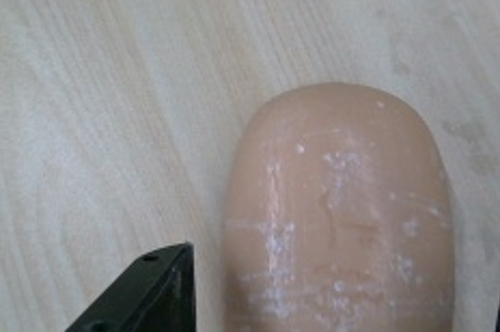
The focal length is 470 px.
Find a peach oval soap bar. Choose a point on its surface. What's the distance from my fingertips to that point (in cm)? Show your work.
Where the fingertips would meet: at (338, 266), depth: about 11.2 cm
Peach oval soap bar: at (337, 242), depth: about 10.8 cm
Forward = object depth - fingertip depth = 10.8 - 11.2 = -0.4 cm
Right of the fingertips: about 0.0 cm
Down from the fingertips: about -0.6 cm
Straight-line distance = sqrt(forward^2 + right^2 + down^2) = sqrt((-0.4)^2 + 0.0^2 + (-0.6)^2) = 0.7 cm
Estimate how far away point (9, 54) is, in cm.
13.7
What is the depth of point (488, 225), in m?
0.136
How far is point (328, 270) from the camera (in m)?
0.107
